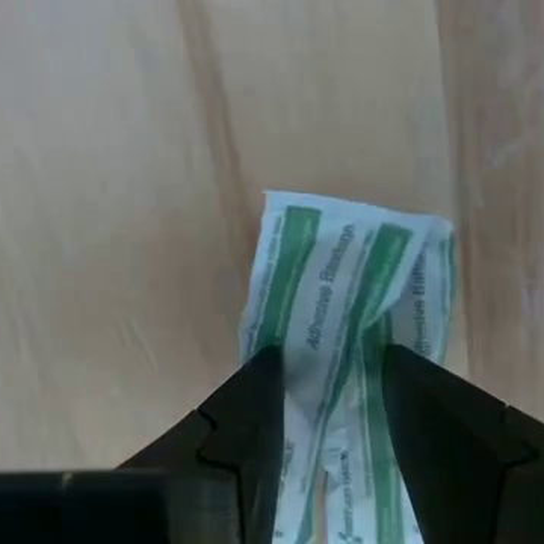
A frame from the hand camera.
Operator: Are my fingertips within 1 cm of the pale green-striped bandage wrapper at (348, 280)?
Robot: nope
